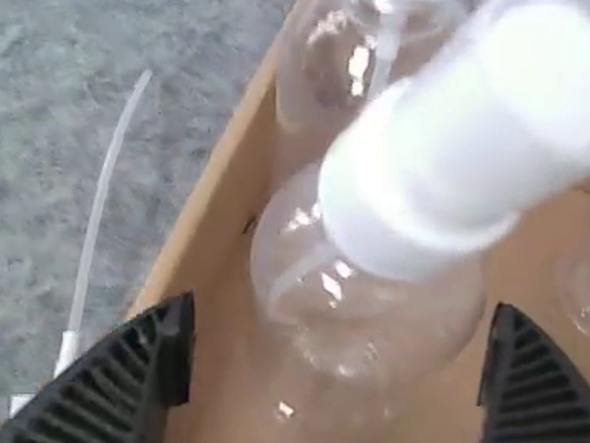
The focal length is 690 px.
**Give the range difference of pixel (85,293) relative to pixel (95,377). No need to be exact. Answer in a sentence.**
The camera's distance to pixel (85,293) is greater than its distance to pixel (95,377) by 12cm.

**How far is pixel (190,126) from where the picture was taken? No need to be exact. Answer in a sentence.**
The estimated depth of pixel (190,126) from the camera is 25cm.

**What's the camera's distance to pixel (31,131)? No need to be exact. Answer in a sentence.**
The image puts pixel (31,131) at a depth of 25cm.

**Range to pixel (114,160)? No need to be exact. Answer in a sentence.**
Pixel (114,160) lies at roughly 24cm from the camera.

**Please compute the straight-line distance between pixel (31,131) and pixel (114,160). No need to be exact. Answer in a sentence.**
The segment joining pixel (31,131) and pixel (114,160) has a length of 3cm.

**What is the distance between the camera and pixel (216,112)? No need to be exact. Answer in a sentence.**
Looking through the camera, pixel (216,112) is about 26cm away.

